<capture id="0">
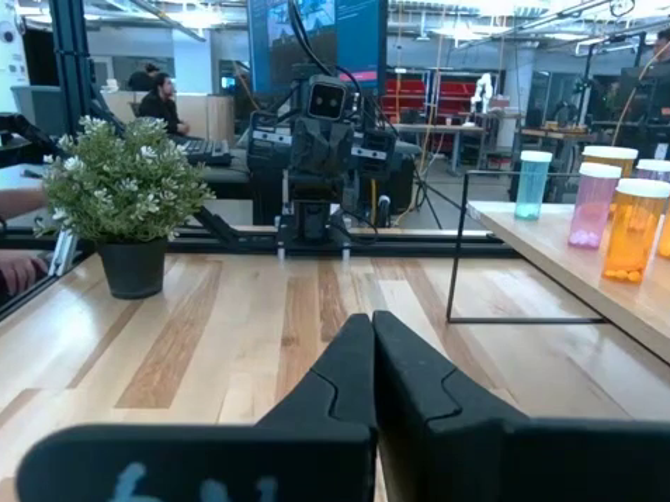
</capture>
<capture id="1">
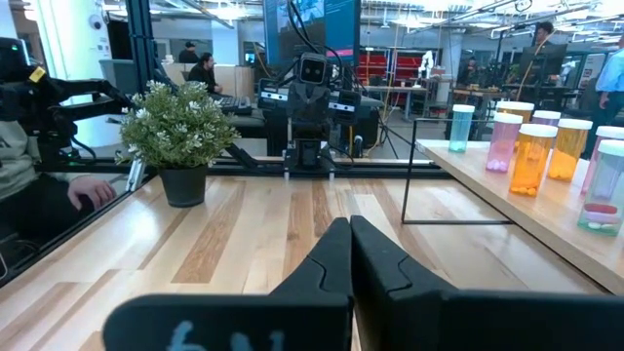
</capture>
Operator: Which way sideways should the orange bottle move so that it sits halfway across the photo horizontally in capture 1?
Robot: left
